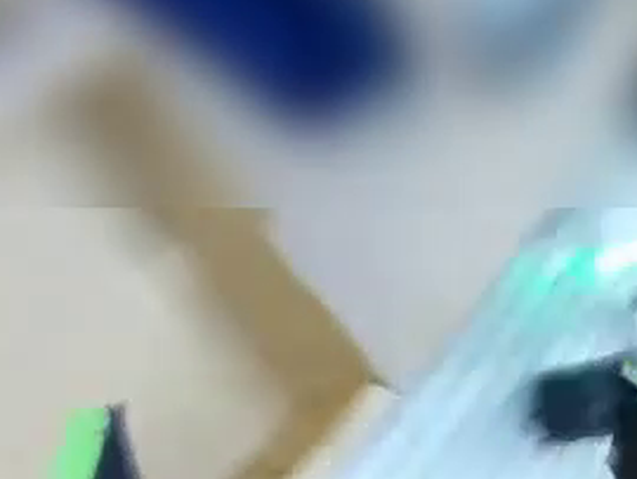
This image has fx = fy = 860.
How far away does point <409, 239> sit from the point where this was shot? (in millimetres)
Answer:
599 mm
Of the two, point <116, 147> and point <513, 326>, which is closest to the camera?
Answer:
Point <116, 147>
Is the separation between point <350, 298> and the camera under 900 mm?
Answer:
Yes
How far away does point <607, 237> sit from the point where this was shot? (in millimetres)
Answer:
916 mm
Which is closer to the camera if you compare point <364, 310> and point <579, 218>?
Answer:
Point <364, 310>
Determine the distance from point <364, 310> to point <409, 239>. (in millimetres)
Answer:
68 mm
